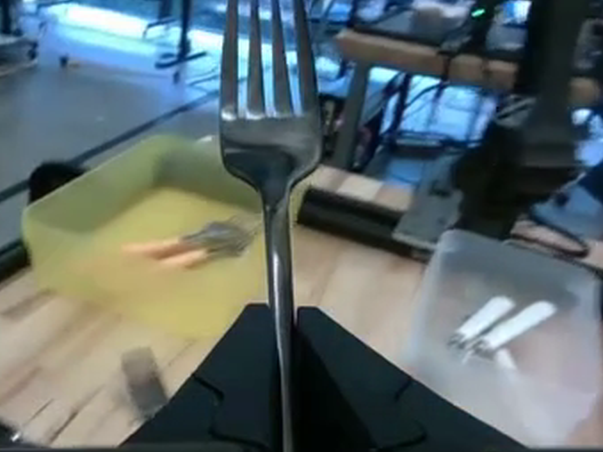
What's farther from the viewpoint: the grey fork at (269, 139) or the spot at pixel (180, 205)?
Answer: The more distant is the spot at pixel (180, 205).
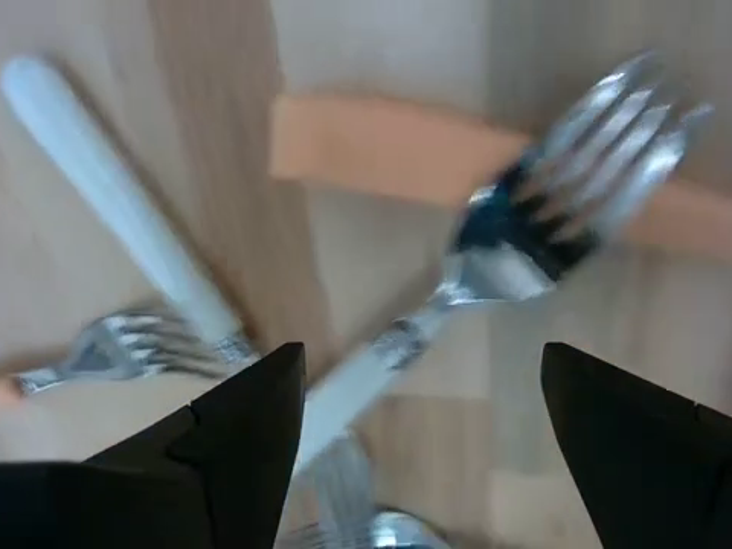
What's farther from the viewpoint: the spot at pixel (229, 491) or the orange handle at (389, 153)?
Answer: The more distant is the orange handle at (389, 153).
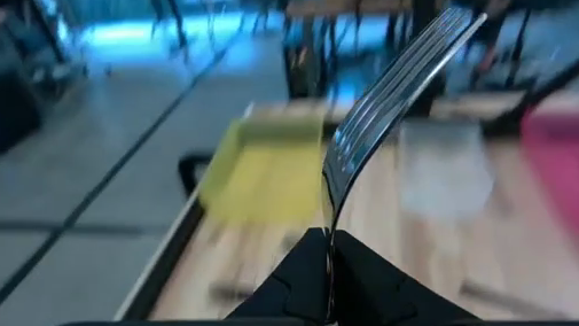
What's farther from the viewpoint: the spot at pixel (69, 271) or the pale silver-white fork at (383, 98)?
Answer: The more distant is the spot at pixel (69, 271).
